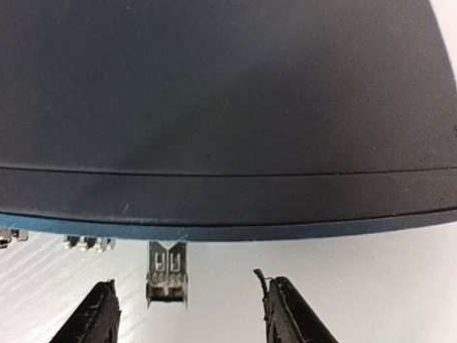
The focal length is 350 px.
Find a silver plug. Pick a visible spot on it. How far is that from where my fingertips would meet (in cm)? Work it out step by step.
Where the fingertips would meet: pixel (190, 298), depth ≈ 9.3 cm
Silver plug: pixel (166, 270), depth ≈ 10.7 cm
Forward = object depth - fingertip depth = 10.7 - 9.3 = 1.4 cm
Right of the fingertips ≈ -0.8 cm
Down from the fingertips ≈ -0.3 cm
Straight-line distance = √(forward² + right² + down²) = √(1.4² + (-0.8)² + (-0.3)²) = 1.6 cm
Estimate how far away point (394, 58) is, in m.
0.122
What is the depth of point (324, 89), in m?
0.118
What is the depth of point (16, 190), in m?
0.106
